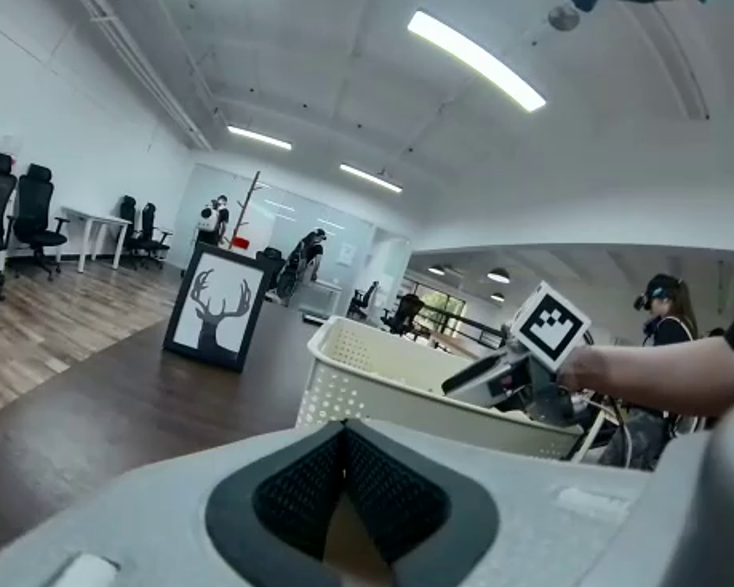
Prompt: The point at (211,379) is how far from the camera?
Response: 0.33 m

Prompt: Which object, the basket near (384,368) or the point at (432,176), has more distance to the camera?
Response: the point at (432,176)

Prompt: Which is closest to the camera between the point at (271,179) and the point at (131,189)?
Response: the point at (131,189)

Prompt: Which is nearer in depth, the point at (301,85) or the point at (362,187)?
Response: the point at (301,85)

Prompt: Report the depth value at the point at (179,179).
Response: 3.99 m

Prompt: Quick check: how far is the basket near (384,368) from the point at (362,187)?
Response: 5.15 m

